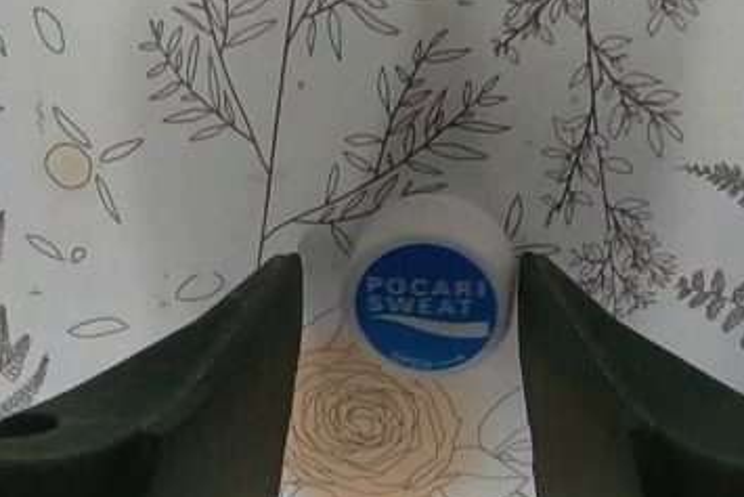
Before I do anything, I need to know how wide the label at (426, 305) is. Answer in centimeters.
2.3 centimeters

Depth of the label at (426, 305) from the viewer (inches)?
5.3 inches

